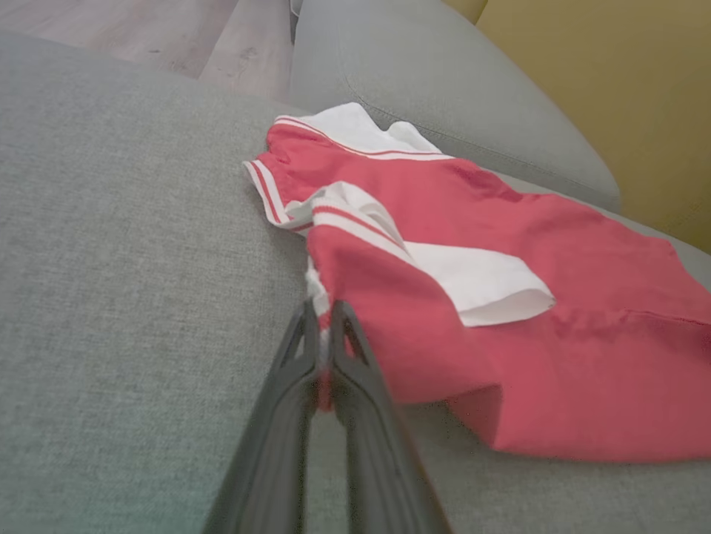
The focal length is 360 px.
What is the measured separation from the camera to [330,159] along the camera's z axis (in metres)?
0.238

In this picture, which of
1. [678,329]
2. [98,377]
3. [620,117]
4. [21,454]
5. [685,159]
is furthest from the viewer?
[620,117]

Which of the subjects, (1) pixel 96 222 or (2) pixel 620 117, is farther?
(2) pixel 620 117

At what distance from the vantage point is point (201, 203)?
17.9cm

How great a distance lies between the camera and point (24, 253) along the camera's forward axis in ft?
0.416

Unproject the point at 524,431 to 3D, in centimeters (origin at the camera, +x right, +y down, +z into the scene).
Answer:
(6.8, 6.7, 14.9)

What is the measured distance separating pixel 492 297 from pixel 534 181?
1.583ft

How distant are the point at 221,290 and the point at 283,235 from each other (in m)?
0.048

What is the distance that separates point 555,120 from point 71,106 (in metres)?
0.741

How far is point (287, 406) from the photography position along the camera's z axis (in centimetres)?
6.6

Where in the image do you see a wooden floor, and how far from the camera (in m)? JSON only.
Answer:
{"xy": [144, 30], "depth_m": 1.108}

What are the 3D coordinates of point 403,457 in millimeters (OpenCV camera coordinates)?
(8, 32, 59)

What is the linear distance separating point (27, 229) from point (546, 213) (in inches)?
13.30

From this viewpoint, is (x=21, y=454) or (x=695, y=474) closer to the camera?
(x=21, y=454)

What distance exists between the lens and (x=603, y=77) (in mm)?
827

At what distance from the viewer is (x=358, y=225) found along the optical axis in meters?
0.117

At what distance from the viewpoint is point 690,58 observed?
670mm

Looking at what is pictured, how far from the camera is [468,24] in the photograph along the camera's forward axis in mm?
1120
